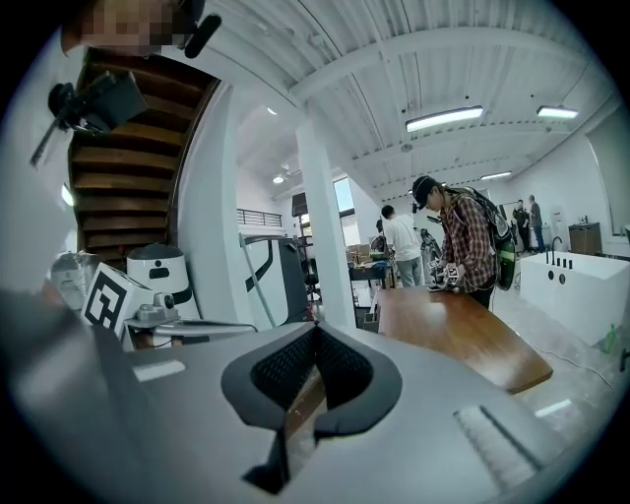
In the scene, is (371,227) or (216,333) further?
(371,227)

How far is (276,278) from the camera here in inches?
49.76

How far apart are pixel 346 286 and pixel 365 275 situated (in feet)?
1.512

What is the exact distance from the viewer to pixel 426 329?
1.549 feet

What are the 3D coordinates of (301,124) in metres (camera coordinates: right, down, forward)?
(-0.169, -1.458, 1.415)

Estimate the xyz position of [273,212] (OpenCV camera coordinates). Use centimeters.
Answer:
(-230.3, -204.4, 762.7)

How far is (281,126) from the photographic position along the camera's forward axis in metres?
3.007

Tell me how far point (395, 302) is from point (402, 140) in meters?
2.786

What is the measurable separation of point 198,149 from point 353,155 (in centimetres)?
253.8

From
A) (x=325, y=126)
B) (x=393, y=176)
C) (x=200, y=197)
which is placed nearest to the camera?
(x=200, y=197)

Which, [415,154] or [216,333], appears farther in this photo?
[415,154]

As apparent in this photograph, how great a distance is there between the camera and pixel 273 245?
1.307m

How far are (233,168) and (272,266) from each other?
812mm

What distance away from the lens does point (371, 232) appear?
6.099 metres

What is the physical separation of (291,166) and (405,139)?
4.251 metres

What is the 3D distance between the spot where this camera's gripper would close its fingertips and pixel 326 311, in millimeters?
1398

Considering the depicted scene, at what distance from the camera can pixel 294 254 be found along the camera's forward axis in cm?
147.7

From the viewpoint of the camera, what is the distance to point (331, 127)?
1783 mm

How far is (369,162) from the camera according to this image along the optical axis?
2.527 metres

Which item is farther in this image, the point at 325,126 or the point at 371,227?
the point at 371,227

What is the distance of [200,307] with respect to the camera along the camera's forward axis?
119.7 cm

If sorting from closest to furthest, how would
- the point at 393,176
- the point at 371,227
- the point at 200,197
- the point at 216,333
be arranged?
the point at 216,333 → the point at 200,197 → the point at 393,176 → the point at 371,227

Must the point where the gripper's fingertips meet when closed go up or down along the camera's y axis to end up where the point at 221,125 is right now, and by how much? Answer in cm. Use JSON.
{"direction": "up", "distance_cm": 96.7}

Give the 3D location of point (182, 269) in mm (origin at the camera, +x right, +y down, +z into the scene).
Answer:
(-1154, 163, 1024)

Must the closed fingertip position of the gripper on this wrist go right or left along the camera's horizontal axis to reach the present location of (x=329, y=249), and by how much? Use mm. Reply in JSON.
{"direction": "right", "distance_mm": 124}

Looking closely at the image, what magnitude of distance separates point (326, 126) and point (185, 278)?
2.386 metres

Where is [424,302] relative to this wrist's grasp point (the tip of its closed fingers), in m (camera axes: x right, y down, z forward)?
(0.615, 0.241, 0.595)
